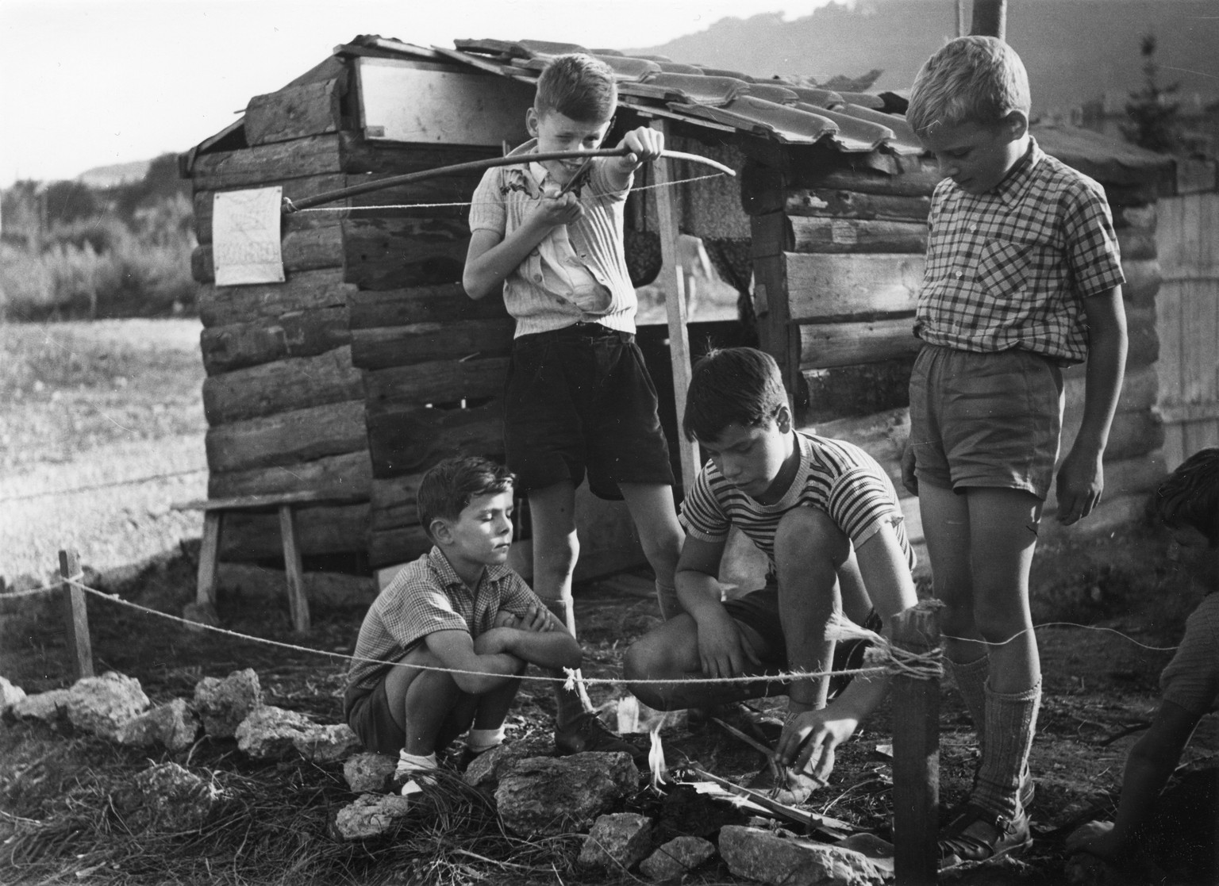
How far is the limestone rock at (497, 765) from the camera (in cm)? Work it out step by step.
Edge pixels: (470, 786), (522, 741)
Real size ~ 19.7 cm
Size in pixels = sqrt((522 - 470)**2 + (786 - 741)**2) = 69 px
Focal length ~ 1100 px
Depth = focal length * real size / size in pixels = 1100 * 19.7 / 69 = 314.1 cm
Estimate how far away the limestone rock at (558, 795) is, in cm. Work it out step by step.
Edge pixels: (494, 797), (638, 784)
Real size ~ 38.8 cm
Size in pixels = sqrt((638 - 494)**2 + (797 - 784)**2) = 145 px
Depth = focal length * real size / size in pixels = 1100 * 38.8 / 145 = 294.3 cm
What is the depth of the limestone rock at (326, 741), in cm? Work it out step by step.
Edge pixels: (293, 742), (360, 742)
Real size ~ 21.5 cm
Size in pixels = 360 - 293 = 67 px
Depth = focal length * real size / size in pixels = 1100 * 21.5 / 67 = 353.0 cm
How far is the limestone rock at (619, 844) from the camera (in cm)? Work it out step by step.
Edge pixels: (580, 849), (651, 849)
Real size ~ 17.6 cm
Size in pixels = 651 - 580 = 71 px
Depth = focal length * real size / size in pixels = 1100 * 17.6 / 71 = 272.7 cm
